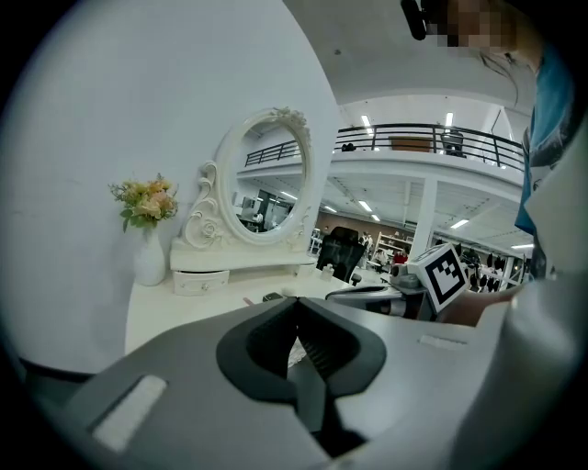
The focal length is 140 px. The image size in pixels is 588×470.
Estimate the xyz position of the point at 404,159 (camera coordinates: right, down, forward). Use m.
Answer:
(1.917, -1.308, 1.911)

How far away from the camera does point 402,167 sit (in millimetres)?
1989

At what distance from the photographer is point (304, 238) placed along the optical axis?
2.996ft

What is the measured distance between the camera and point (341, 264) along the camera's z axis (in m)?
1.522

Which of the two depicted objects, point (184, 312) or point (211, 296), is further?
point (211, 296)

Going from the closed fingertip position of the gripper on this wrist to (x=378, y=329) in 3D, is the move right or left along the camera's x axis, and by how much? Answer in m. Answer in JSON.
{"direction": "right", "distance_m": 0.035}

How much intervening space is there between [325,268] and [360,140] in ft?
10.720

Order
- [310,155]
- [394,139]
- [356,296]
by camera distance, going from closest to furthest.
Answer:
[356,296]
[310,155]
[394,139]

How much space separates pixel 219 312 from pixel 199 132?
23.22 inches

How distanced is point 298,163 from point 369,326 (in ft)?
2.701

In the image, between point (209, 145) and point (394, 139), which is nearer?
point (209, 145)

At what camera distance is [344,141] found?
2.962 m

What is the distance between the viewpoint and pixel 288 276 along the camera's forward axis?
2.378 ft

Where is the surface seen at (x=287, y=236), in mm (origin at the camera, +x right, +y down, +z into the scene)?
(-50, 18, 784)

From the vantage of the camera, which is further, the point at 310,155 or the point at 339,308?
the point at 310,155

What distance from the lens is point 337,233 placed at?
1.619 metres

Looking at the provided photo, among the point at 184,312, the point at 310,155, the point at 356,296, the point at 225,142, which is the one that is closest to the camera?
the point at 356,296

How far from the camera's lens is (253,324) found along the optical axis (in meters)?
0.067

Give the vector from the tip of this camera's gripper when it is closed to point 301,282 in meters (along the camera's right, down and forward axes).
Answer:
(0.022, 0.201, 0.585)

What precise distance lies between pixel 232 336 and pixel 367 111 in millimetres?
5755

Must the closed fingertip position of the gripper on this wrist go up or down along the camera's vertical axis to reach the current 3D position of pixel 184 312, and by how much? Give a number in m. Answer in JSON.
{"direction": "down", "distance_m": 0.150}

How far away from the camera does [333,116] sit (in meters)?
0.871

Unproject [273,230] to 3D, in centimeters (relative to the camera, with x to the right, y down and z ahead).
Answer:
(-12.2, -1.3, 74.2)

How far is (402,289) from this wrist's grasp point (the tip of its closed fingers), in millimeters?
138

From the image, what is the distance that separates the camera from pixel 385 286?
18.4 centimetres

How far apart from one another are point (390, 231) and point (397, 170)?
11.616ft

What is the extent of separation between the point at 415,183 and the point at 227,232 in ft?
10.529
